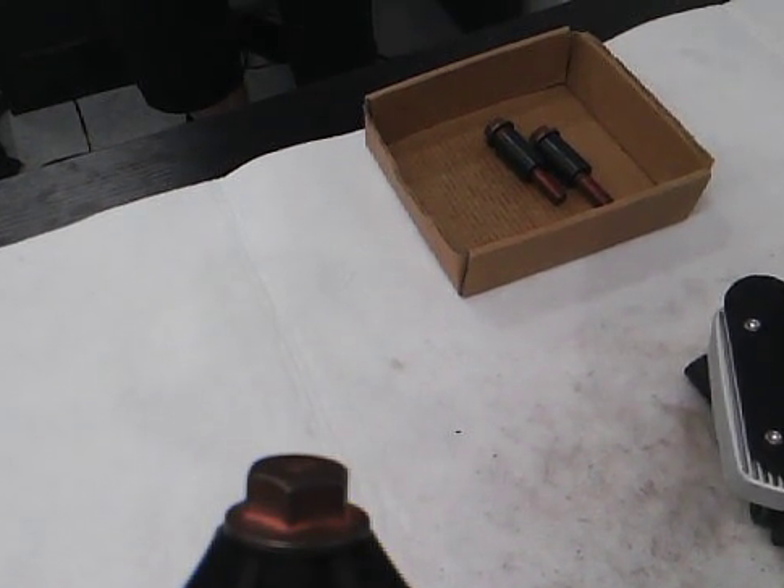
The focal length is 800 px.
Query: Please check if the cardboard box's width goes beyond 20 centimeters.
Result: Nope
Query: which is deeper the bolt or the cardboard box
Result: The cardboard box, it's more distant.
